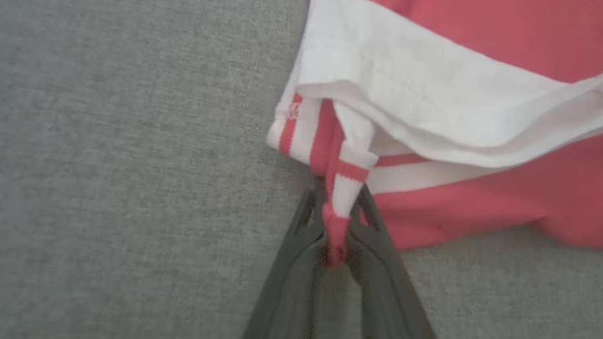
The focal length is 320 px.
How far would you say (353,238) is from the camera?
0.256 feet

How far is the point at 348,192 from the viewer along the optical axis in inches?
3.32

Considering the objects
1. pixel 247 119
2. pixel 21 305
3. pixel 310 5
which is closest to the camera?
pixel 21 305

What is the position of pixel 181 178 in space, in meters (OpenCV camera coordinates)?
(-0.037, 0.003, 0.102)

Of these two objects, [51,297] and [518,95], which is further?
[518,95]

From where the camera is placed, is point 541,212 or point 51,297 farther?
point 541,212

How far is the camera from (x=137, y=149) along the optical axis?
0.102 meters

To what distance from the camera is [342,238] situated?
8.2 cm

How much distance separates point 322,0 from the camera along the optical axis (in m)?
0.109

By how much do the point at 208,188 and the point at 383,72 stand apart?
0.068m

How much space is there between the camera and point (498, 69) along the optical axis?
0.121m

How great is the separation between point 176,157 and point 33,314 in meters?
0.053

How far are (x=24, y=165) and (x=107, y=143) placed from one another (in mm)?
21

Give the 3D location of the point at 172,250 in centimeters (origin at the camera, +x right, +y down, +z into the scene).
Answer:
(-3.7, 2.3, 9.5)

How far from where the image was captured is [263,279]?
0.098m

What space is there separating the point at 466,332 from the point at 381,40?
10.8cm

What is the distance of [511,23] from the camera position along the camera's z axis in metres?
0.167

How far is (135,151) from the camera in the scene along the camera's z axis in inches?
4.00

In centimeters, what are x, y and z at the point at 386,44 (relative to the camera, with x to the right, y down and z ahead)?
(3.0, -4.5, 10.8)

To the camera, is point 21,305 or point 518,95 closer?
point 21,305

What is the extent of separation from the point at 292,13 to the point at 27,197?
0.112 metres

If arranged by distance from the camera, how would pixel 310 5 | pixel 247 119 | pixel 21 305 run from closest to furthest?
pixel 21 305 < pixel 247 119 < pixel 310 5

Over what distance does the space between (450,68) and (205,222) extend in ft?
0.342
